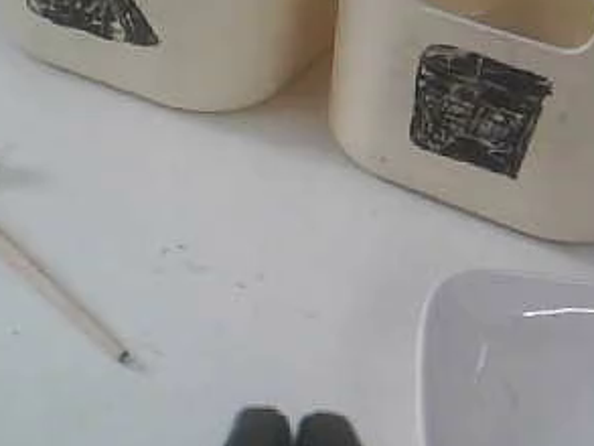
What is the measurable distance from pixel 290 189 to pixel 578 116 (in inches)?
5.12

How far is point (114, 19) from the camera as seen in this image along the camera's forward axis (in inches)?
18.61

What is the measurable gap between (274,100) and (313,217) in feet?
0.333

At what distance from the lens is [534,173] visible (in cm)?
41.6

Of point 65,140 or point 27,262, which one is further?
point 65,140

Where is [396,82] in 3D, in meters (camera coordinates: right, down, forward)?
(0.042, -0.060, 0.423)

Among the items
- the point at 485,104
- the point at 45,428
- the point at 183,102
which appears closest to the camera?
the point at 45,428

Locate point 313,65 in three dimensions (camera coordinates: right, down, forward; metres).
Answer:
(0.009, -0.086, 0.545)

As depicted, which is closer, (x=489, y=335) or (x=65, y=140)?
(x=489, y=335)

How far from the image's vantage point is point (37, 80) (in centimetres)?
50.8

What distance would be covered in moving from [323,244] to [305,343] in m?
0.062

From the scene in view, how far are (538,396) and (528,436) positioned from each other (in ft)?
0.067

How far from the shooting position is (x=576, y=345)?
15.11 inches

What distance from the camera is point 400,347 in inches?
14.71

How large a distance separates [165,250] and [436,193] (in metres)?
0.126

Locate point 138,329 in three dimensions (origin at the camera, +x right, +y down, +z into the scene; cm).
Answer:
(-5.8, 3.9, 36.8)

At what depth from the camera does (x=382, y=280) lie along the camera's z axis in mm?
404

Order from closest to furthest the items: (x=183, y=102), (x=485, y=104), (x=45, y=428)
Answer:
1. (x=45, y=428)
2. (x=485, y=104)
3. (x=183, y=102)

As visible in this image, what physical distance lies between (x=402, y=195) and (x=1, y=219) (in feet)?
0.577

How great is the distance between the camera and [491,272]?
410 millimetres

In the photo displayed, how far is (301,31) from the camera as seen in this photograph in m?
0.496

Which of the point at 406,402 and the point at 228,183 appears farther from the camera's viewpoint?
the point at 228,183

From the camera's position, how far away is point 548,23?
0.550m
